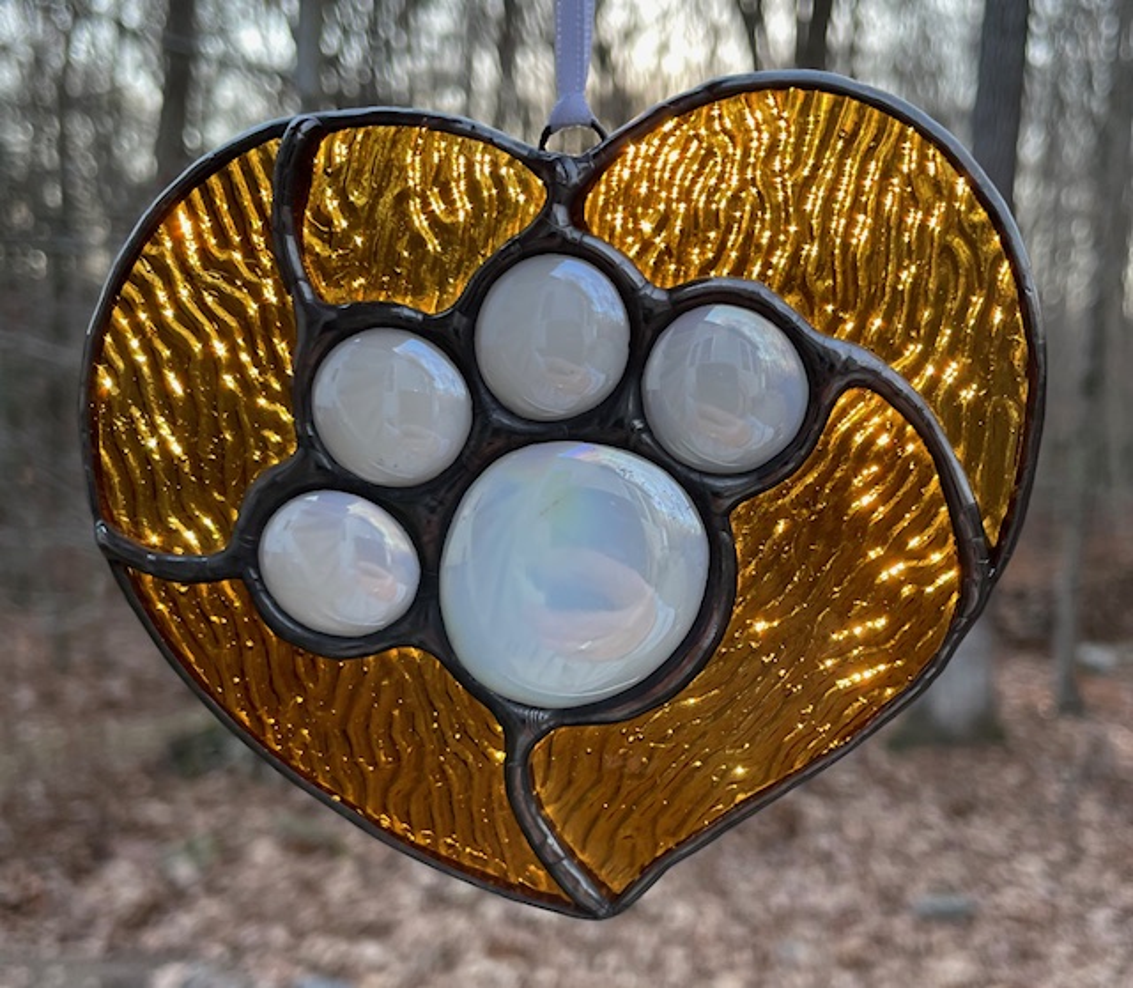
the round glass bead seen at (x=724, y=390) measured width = 2.0 cm
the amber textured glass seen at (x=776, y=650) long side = 6.7 cm
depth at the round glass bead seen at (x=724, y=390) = 18.9 cm
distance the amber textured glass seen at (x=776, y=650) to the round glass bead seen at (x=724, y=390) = 3.5 cm
